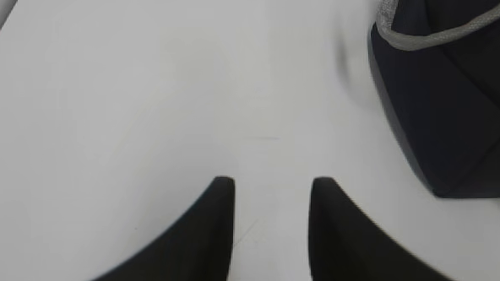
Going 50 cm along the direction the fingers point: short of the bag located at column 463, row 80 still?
no
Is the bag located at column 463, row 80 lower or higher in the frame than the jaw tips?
higher
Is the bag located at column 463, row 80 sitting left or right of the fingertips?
right
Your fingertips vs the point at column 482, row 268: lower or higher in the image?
higher
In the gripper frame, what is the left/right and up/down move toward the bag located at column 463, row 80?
right 15.4 cm and down 2.8 cm
